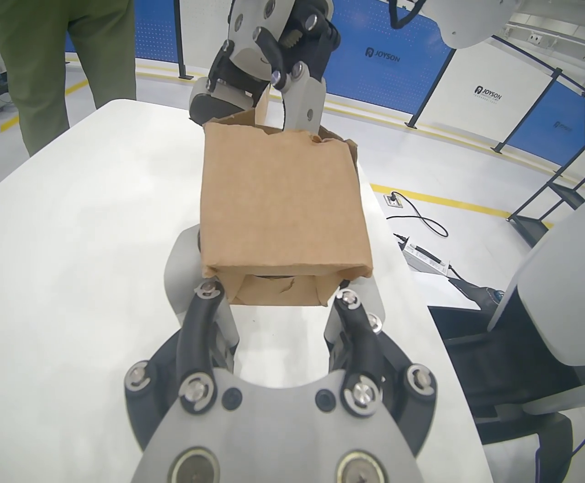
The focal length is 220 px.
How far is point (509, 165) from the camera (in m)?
2.625
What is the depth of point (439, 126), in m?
2.865
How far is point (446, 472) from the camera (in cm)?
16.8
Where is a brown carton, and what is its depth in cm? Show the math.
Pixel: (283, 223)
Edge pixels: (200, 207), (361, 207)
Size in the image = 361 − 200 = 161 px
Actual size ≈ 7.2 cm
Depth = focal length × actual size ÷ size in the image = 220 × 7.2 ÷ 161 = 9.8 cm
